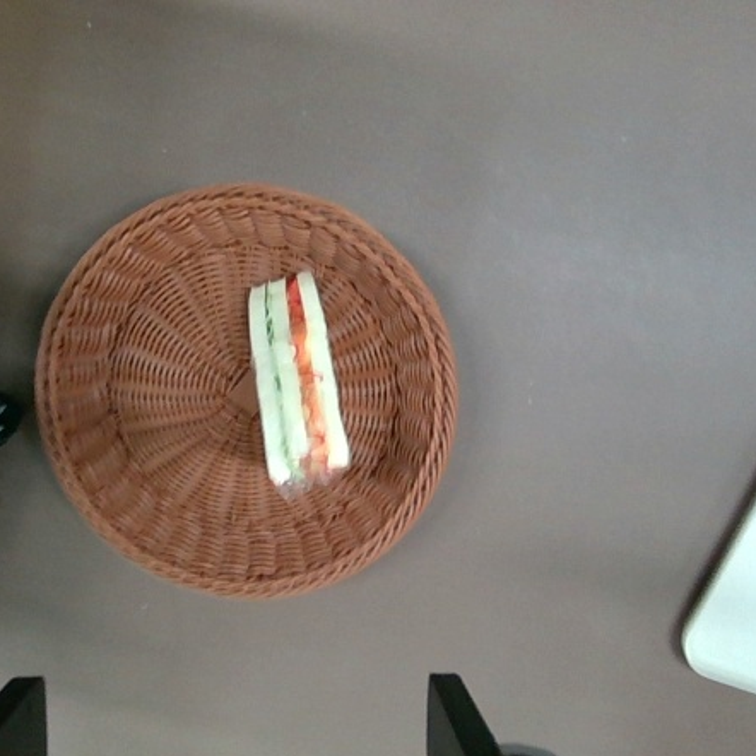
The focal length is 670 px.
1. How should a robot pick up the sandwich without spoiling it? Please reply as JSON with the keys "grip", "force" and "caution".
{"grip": "close the jaws across its narrow width, on the two long sides", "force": "gentle", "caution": "avoid squashing the bread or squeezing out the filling"}
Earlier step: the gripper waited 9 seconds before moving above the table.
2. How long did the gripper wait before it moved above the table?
9 seconds
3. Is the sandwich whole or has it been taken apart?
Whole, with its layers together
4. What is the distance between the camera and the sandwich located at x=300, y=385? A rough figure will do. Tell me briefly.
Maybe 413 millimeters.
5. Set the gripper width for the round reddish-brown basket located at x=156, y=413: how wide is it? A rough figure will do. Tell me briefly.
About 291 millimeters across.
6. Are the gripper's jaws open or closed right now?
The gripper is open, with its two dark jaws well apart.
